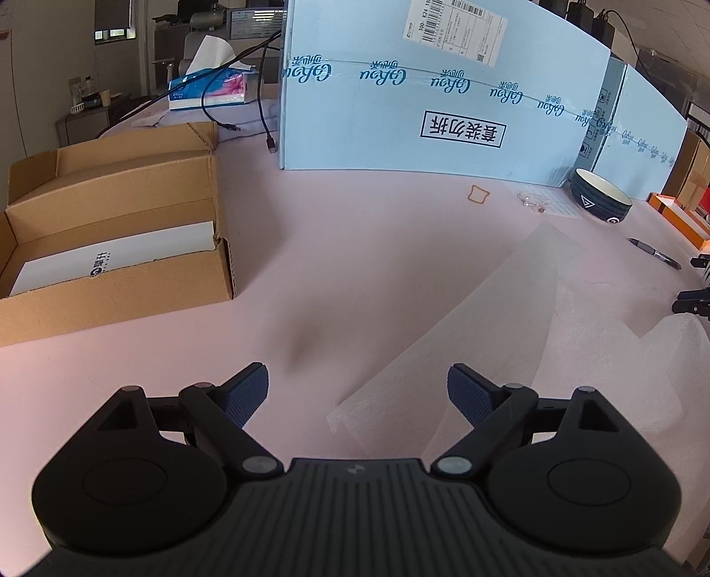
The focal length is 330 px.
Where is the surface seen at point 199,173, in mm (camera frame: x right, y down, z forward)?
(-158, -117, 296)

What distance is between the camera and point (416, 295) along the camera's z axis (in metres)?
0.248

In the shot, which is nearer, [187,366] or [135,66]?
[187,366]

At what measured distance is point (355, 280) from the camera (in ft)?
0.829

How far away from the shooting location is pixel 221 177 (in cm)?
35.9

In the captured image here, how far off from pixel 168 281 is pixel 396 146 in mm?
319

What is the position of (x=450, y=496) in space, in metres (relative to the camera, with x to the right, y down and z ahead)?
(0.017, 0.038, 0.050)

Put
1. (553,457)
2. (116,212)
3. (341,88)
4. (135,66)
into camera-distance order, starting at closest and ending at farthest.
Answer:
1. (553,457)
2. (116,212)
3. (341,88)
4. (135,66)

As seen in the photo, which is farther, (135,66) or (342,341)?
(135,66)

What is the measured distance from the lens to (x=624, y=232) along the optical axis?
414 mm

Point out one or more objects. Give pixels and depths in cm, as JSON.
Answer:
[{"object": "tissue box", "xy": [213, 87], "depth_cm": 44.5}, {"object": "open cardboard box", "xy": [116, 249], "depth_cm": 23.0}, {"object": "pink table", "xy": [355, 275], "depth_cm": 25.6}]

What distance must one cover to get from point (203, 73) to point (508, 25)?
0.491m

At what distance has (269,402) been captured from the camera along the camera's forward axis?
172 millimetres

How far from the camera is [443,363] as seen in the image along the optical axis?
0.673 feet

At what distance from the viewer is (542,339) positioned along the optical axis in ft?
0.749

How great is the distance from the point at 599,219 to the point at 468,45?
335mm

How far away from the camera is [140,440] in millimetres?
59

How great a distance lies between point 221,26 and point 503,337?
11.536 feet
